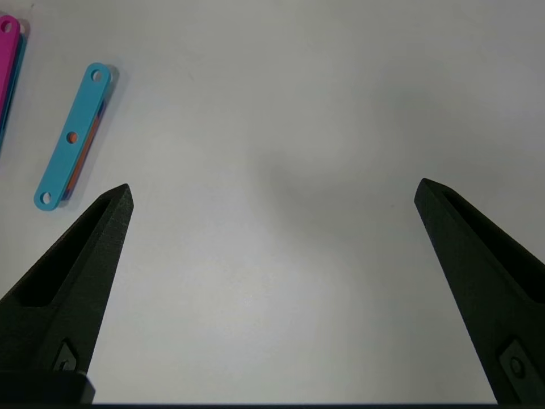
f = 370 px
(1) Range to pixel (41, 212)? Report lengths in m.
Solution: About 0.281 meters.
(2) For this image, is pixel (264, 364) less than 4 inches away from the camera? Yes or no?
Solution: No.
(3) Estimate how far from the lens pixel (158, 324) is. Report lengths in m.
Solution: About 0.266 meters.
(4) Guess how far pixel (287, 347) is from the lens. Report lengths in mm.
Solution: About 257 millimeters.
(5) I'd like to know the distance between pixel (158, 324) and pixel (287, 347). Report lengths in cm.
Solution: About 9.6 centimeters.
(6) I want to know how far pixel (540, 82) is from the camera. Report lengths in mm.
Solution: About 252 millimeters.
